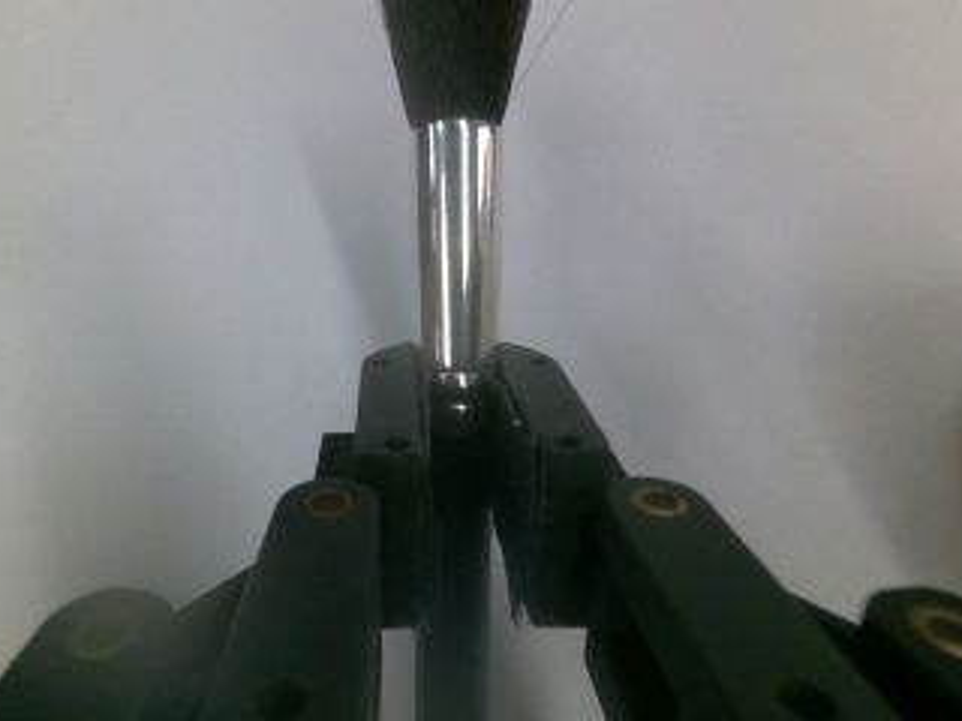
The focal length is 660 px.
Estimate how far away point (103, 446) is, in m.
0.15
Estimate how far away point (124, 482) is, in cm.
14.4
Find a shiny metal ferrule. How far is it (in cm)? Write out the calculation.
Pixel: (455, 142)
Opposite edges: (456, 121), (456, 371)
Size in the image = 371 − 121 = 250 px
Physical size ≈ 3.4 cm
Depth = focal length × physical size / size in the image = 660 × 3.4 / 250 = 9.0 cm
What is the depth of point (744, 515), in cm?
13.6
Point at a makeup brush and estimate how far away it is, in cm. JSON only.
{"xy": [452, 37], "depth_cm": 8.0}
